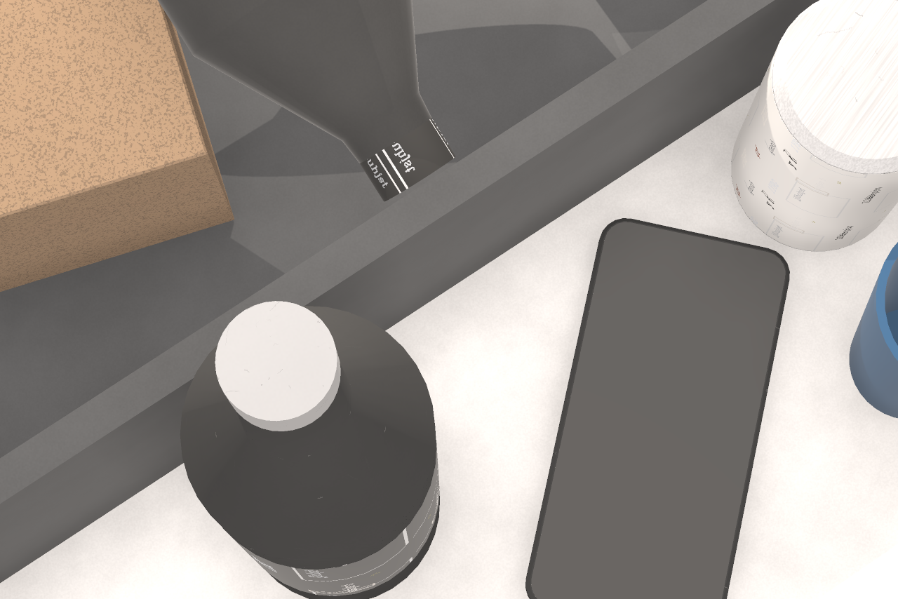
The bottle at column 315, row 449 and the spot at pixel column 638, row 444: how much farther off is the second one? 24.0 cm
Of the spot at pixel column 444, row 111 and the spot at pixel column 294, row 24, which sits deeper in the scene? The spot at pixel column 444, row 111
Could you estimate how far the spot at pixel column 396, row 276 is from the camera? 76.4 cm
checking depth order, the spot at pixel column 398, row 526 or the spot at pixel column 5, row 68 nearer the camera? The spot at pixel column 398, row 526
